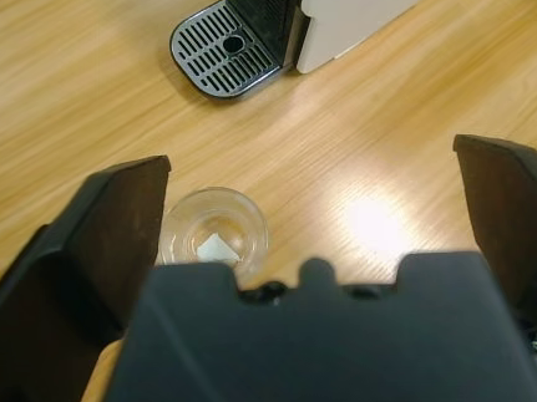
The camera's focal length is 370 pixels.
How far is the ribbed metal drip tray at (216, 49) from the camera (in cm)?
33.0
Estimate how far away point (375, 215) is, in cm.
35.6
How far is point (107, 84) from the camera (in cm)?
33.0
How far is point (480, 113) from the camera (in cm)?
40.2
